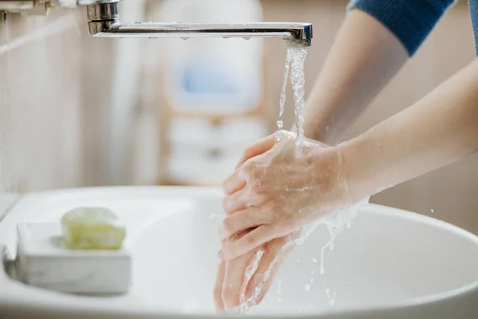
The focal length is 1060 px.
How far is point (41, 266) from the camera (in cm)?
101.1
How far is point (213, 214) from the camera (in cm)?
135.3
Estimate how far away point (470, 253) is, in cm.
117.1
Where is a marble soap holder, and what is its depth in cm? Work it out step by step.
Position in the image: (68, 263)
Edges: (17, 249), (131, 281)
Size in pixels = sqrt((131 - 17)^2 + (281 - 249)^2) = 118 px
Actual size: about 11.3 cm
Depth = focal length * actual size / size in pixels = 1060 * 11.3 / 118 = 101.5 cm
